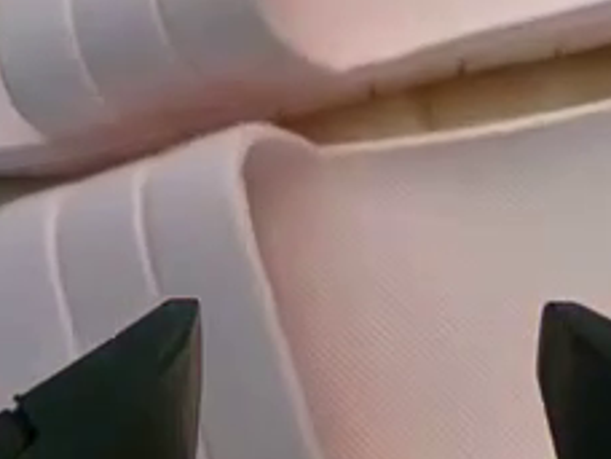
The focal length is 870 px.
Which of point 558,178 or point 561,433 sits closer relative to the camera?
point 561,433

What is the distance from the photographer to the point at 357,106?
0.777 feet

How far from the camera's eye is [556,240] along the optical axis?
0.21m

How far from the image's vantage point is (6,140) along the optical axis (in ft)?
0.74

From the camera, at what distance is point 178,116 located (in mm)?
211

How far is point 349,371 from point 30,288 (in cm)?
7.4

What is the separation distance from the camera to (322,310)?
206 millimetres

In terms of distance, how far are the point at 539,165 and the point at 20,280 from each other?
0.406 ft

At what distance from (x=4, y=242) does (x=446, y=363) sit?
10.3cm

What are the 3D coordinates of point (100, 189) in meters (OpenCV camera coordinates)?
(-0.044, -0.009, 0.185)

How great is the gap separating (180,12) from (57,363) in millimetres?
79

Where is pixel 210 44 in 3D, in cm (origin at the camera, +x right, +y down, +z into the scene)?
(-2.1, -4.1, 18.9)

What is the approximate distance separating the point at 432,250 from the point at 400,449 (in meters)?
0.05

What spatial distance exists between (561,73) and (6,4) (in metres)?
0.14

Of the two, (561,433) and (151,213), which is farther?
(151,213)

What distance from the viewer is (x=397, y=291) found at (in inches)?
8.14

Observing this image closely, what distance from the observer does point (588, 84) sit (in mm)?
238

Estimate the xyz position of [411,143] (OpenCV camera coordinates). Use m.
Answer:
(0.026, -0.022, 0.215)

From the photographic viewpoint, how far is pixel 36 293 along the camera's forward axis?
0.601ft

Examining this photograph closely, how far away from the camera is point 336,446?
0.20m
